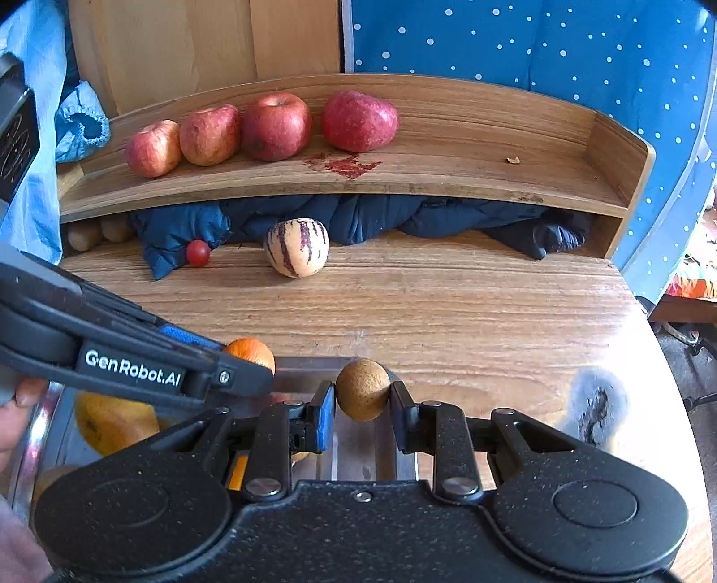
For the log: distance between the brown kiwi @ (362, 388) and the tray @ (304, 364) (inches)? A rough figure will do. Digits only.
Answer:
3
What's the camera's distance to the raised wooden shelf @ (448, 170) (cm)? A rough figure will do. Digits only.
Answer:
26
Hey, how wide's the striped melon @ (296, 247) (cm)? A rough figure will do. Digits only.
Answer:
5
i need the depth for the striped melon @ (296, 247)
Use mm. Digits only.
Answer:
239
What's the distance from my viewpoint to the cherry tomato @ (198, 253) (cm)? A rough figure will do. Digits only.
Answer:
28
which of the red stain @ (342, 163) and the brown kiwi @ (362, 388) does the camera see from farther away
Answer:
red stain
